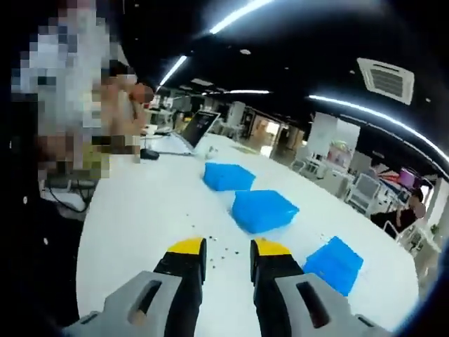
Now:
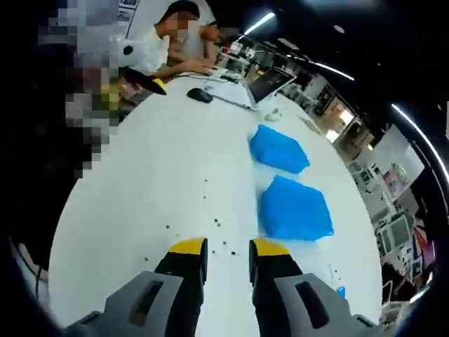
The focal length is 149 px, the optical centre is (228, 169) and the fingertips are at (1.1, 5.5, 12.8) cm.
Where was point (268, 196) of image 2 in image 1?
[236, 208]
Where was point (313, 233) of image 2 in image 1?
[284, 217]
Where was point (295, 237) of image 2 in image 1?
[273, 226]
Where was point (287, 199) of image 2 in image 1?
[251, 203]
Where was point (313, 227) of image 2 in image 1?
[281, 214]
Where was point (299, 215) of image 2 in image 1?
[267, 209]
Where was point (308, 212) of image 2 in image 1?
[272, 206]
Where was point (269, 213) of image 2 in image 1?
[244, 217]
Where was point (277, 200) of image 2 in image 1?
[245, 207]
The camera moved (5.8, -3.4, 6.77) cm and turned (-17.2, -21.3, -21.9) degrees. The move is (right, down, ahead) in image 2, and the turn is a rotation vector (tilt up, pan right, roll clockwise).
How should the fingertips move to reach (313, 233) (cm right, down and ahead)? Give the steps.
Match in image 1: (284, 217)
Lens distortion: too large to triangulate
Estimated depth ≈ 23.7 cm
Right of the camera ≈ 16.8 cm
Down from the camera ≈ 12.5 cm
Offset = (right, down, depth) - fingertips = (16.8, 12.5, 23.7) - (1.1, 5.5, 12.8) = (15.7, 7.0, 10.9) cm
Between the fingers? no
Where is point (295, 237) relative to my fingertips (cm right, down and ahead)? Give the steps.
Match in image 1: (273, 226)
Lens distortion: too large to triangulate
Estimated depth ≈ 25.1 cm
Right of the camera ≈ 13.4 cm
Down from the camera ≈ 13.5 cm
Offset = (right, down, depth) - fingertips = (13.4, 13.5, 25.1) - (1.1, 5.5, 12.8) = (12.3, 8.0, 12.3) cm
Between the fingers? no
